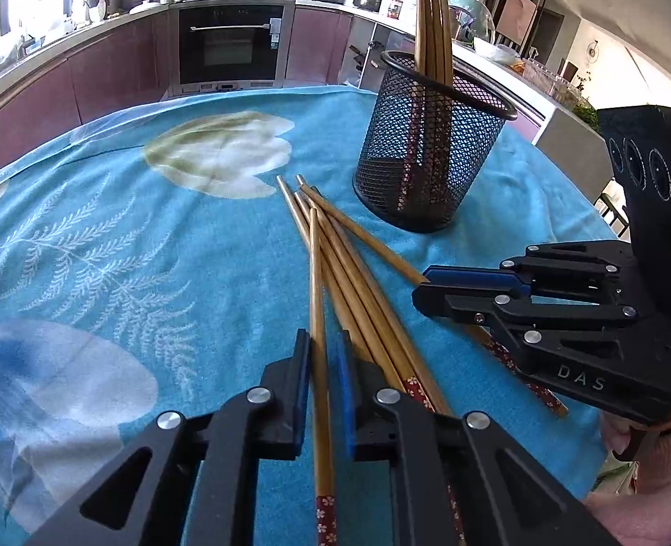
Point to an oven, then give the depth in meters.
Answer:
[231, 44], 1.555 meters

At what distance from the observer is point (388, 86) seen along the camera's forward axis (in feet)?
0.460

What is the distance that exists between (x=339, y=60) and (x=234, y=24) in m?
0.842

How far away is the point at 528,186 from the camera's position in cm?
28.3

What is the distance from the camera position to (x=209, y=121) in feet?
0.730

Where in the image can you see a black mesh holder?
[429,149]

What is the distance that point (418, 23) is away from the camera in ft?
0.478

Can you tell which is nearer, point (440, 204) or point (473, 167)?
point (473, 167)

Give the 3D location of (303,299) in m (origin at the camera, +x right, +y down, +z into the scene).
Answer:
(-0.016, 0.013, 0.144)

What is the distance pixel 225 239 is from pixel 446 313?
0.409 ft

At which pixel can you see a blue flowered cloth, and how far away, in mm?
(129, 244), 138 mm

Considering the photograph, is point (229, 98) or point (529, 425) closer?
point (529, 425)

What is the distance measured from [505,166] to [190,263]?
1.141 ft

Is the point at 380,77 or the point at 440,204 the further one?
the point at 380,77

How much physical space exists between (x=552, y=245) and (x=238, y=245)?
0.615 feet

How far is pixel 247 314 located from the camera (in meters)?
0.133

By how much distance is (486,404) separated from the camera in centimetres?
12.7

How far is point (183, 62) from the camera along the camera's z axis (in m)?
1.540

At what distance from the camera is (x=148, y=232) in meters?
0.146

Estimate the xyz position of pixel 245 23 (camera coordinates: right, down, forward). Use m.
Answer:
(-0.618, -1.767, 1.439)
